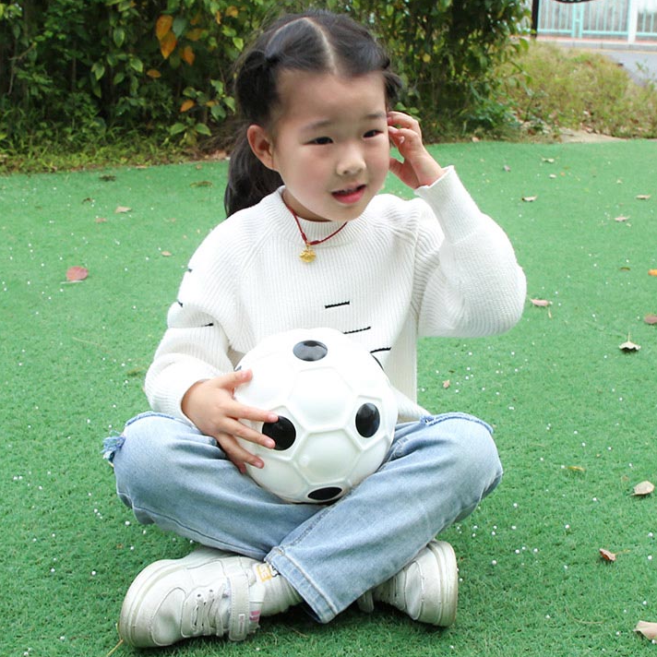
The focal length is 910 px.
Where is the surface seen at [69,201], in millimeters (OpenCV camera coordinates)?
(-1389, -681, 4864)

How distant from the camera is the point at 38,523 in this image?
2100 mm

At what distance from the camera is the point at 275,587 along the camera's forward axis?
5.70 feet

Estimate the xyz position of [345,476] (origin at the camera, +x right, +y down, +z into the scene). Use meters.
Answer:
(0.03, 0.29, 1.77)

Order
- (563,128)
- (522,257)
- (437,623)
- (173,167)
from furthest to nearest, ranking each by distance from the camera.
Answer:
(563,128) > (173,167) > (522,257) > (437,623)

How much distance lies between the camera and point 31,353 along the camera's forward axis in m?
3.05

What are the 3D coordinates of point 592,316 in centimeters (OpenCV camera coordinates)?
(100, -4, 344)

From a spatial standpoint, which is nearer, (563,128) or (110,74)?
(110,74)

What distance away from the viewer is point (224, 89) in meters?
5.99

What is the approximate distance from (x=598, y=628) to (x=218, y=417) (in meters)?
0.84

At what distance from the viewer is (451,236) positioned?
6.28ft

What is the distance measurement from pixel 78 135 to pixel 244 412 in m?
4.50

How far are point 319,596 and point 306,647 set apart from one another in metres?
0.09

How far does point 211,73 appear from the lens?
6.01 metres

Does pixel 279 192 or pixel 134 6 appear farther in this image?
pixel 134 6

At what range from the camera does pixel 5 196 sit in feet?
16.1

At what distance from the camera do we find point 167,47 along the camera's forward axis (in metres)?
5.67

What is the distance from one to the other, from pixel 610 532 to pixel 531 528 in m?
0.17

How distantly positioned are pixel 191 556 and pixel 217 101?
465 centimetres

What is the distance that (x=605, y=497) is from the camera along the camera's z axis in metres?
2.22

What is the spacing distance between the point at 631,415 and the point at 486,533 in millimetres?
805

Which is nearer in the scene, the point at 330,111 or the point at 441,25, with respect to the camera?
the point at 330,111

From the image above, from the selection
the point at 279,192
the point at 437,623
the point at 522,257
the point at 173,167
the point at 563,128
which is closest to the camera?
the point at 437,623
